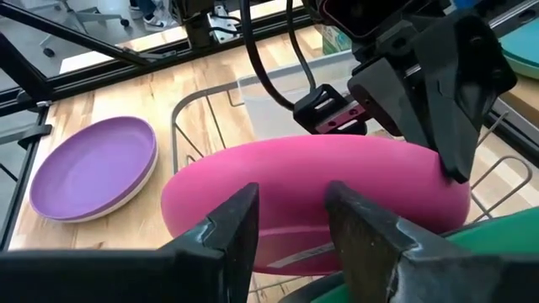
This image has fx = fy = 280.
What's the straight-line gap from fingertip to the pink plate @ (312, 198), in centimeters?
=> 0.7 cm
